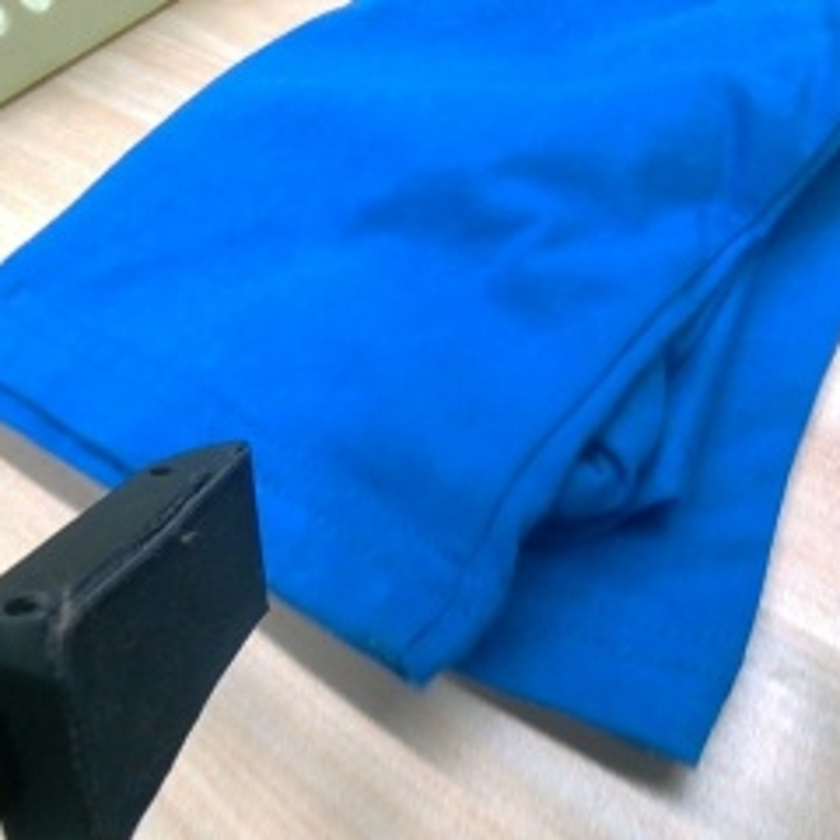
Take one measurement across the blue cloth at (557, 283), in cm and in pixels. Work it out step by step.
Real size ≈ 15.9 cm
Opposite edges: (160, 127), (818, 386)
Size in pixels = √((818 - 160)² + (386 - 127)²) = 707 px
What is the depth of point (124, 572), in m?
0.063
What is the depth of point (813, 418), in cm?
14.6
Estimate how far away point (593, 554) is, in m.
0.128
